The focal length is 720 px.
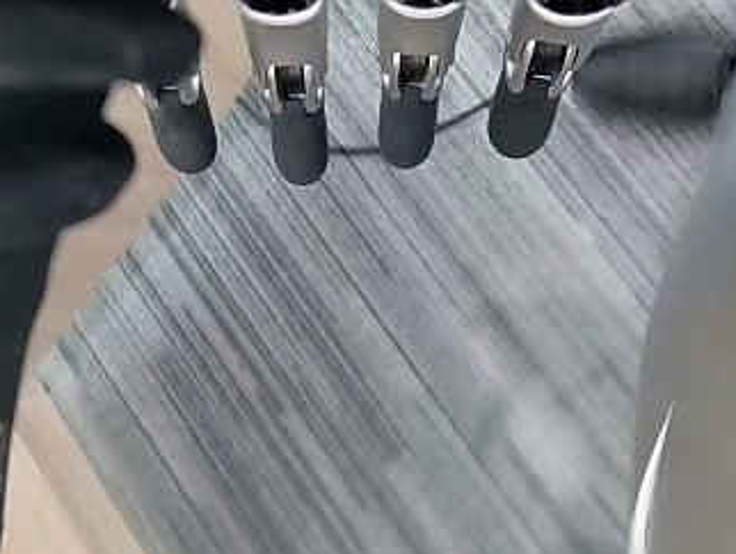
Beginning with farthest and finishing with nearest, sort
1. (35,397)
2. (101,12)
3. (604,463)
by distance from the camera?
1. (35,397)
2. (604,463)
3. (101,12)

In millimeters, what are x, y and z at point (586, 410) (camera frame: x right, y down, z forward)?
(171, 108, 598)

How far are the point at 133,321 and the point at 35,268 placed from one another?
664mm

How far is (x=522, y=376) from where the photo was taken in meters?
0.609

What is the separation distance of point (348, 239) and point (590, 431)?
0.254 m

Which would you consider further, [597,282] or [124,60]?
[597,282]

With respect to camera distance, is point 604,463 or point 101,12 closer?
point 101,12

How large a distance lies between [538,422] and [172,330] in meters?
0.343

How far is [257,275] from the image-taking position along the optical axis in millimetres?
665

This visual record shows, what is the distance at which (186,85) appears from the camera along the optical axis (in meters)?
0.140

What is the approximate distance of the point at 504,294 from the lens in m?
0.615

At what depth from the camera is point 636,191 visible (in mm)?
599

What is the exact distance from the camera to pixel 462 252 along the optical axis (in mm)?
624

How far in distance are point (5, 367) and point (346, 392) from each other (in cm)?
58.5

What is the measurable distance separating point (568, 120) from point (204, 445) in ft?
1.401

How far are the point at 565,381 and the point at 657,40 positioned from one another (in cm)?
26.7

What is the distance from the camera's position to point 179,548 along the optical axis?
26.47 inches

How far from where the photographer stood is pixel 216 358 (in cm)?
67.2

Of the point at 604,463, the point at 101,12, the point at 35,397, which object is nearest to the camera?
the point at 101,12

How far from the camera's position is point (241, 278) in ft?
2.195

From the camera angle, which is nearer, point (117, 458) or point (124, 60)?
point (124, 60)

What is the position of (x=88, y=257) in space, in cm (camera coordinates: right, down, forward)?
(-24.0, -1.7, 59.6)

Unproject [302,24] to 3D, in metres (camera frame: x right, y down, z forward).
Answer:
(-0.013, -0.047, 0.140)
